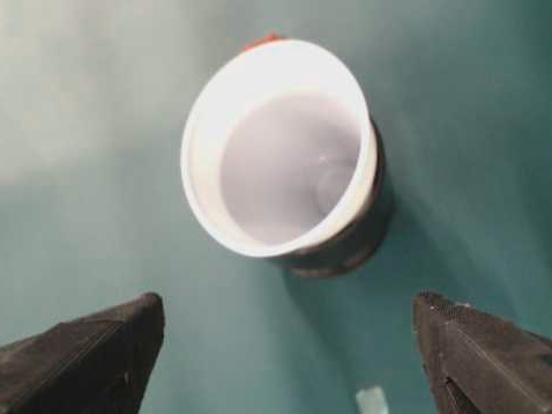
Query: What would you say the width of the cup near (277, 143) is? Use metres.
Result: 0.076
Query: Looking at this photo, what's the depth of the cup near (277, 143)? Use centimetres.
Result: 32.3
